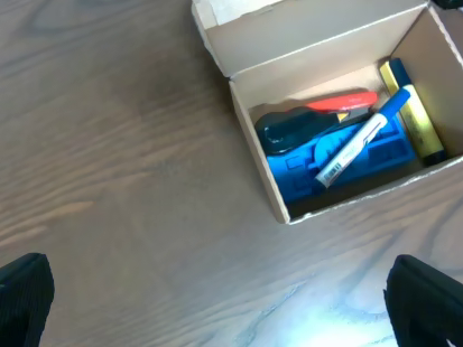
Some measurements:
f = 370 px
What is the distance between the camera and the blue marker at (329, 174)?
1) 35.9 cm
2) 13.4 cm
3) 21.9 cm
1)
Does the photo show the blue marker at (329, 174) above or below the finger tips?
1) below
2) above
2)
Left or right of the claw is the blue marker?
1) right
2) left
1)
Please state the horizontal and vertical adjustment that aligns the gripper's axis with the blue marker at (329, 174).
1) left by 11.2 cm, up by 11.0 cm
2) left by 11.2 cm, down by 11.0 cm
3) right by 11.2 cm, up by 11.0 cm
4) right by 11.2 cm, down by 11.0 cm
4)
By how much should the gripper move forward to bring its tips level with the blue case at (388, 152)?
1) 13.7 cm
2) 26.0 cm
2)
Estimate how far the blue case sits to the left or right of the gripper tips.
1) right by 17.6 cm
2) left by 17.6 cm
1)
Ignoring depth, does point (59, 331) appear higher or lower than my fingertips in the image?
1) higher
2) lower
2)
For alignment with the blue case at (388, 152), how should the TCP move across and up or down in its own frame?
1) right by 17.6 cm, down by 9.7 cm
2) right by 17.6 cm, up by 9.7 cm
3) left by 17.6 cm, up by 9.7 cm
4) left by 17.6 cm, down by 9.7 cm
1)
